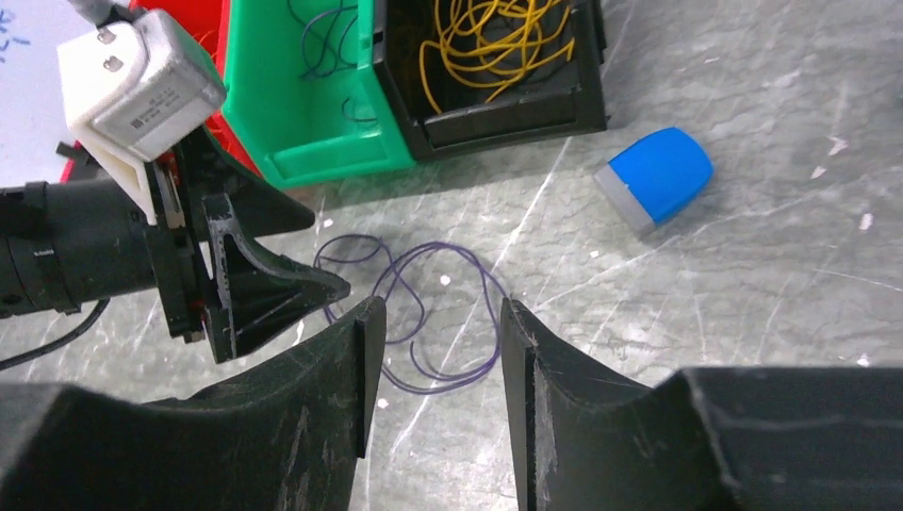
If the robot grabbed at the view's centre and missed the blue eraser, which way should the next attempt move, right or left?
right
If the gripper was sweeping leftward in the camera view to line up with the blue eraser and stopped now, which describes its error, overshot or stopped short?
overshot
